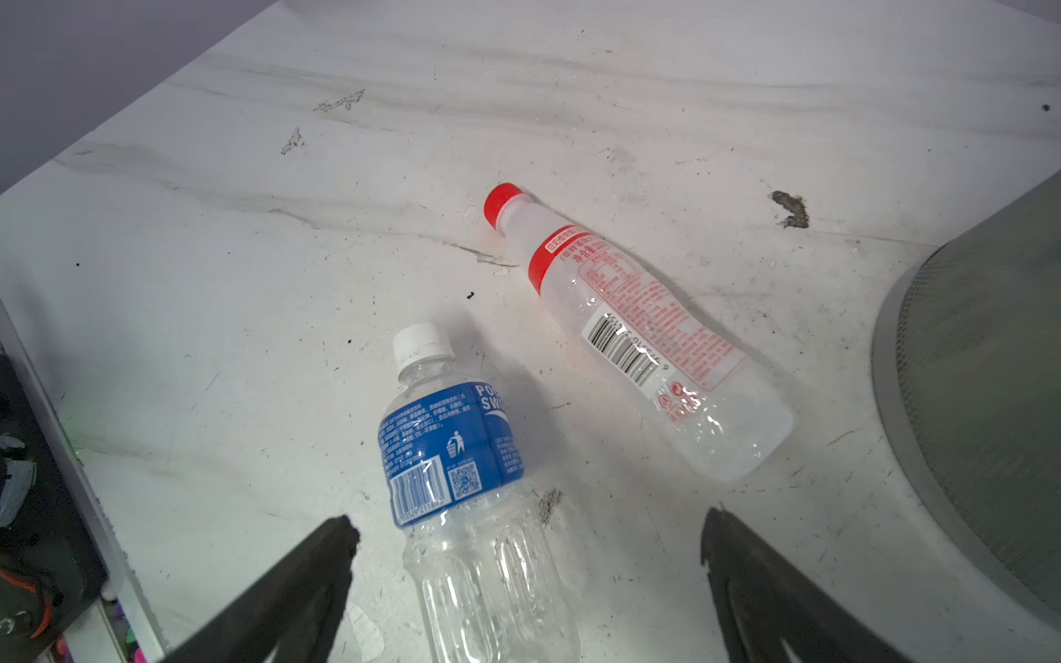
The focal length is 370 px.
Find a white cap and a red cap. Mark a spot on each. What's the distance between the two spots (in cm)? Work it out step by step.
White cap: at (423, 346), depth ≈ 19.2 cm
Red cap: at (497, 203), depth ≈ 24.3 cm
Difference in the image plane ≈ 9.1 cm
Depth difference = 24.3 - 19.2 = 5.1 cm
Distance = √(difference in the image plane² + depth difference²) = √(9.1² + 5.1²) = 10.4 cm
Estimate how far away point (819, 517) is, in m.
0.194
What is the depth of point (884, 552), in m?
0.187
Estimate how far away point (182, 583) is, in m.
0.206
